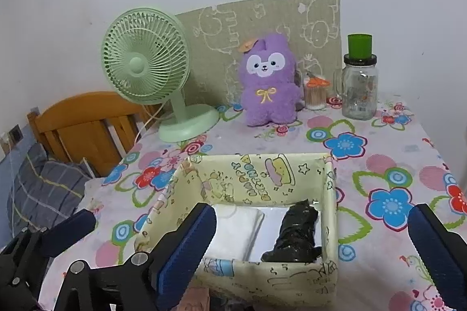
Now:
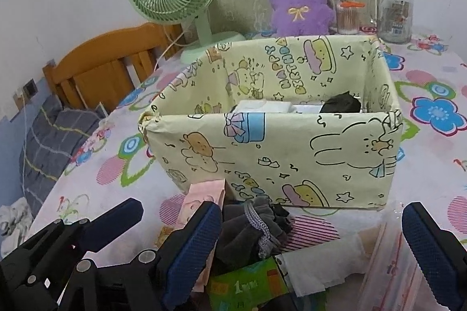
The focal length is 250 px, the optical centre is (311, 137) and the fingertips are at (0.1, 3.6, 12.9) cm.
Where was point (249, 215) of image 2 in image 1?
out of view
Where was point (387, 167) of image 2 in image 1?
[329, 288]
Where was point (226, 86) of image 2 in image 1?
[201, 191]
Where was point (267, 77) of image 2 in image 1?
[236, 187]
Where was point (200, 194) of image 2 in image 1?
[191, 298]
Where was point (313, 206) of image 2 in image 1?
[278, 305]
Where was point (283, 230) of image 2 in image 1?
out of view
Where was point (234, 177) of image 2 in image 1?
[215, 288]
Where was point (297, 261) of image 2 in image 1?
out of view
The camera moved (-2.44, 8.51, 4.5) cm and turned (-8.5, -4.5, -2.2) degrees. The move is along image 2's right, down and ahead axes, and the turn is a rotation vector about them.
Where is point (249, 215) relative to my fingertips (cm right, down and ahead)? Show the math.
Same point in image 1: out of view, so can't triangulate
Estimated depth ~ 16.4 cm
Right of the camera ~ -4.3 cm
Down from the camera ~ 5.4 cm
From the fingertips = (right, down, depth) - fingertips = (-4.3, 5.4, 16.4) - (0.1, 3.6, 12.9) = (-4.4, 1.8, 3.5) cm
Between the fingers? no
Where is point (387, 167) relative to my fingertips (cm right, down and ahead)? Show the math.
Same point in image 1: (329, 288)
Lens distortion: too large to triangulate
Estimated depth ~ 16.2 cm
Right of the camera ~ 5.1 cm
Down from the camera ~ 2.0 cm
From the fingertips = (right, down, depth) - fingertips = (5.1, 2.0, 16.2) - (0.1, 3.6, 12.9) = (5.0, -1.6, 3.3) cm
Between the fingers? no
